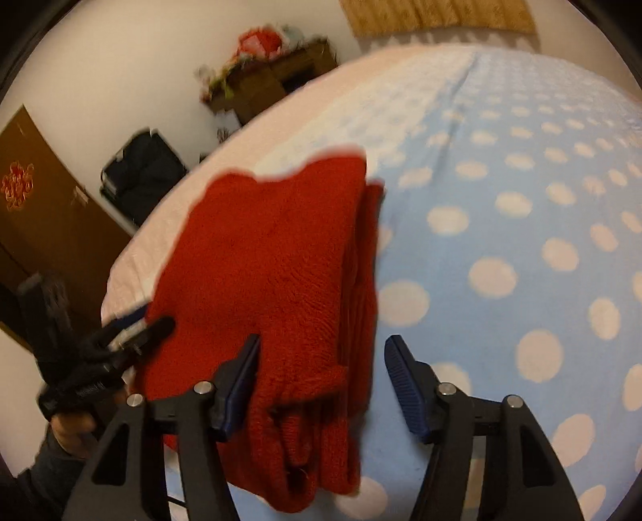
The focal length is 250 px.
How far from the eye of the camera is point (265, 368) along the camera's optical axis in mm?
90

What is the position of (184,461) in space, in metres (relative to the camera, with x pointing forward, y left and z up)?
(0.041, 0.035, -0.047)

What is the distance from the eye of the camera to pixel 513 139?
0.165 metres

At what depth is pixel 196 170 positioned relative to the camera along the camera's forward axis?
504 mm

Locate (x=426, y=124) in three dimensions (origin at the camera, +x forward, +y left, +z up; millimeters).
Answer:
(237, -125, 184)

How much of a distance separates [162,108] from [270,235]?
2.094 meters

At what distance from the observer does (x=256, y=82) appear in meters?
1.271

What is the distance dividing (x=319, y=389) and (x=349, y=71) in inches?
33.77

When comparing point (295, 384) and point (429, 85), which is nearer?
point (295, 384)

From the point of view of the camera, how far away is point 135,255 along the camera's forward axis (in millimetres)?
360

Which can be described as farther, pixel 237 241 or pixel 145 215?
pixel 145 215

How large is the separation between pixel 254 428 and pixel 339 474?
0.040 m

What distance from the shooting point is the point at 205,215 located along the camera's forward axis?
0.655 feet

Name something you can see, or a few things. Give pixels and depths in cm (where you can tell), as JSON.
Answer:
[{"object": "black bag", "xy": [141, 172], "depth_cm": 126.1}, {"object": "brown door", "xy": [35, 217]}]

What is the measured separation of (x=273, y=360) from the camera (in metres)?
0.091

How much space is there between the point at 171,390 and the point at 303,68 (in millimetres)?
2313

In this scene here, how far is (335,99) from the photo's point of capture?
16.19 inches

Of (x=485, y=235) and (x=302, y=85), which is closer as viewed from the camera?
(x=485, y=235)
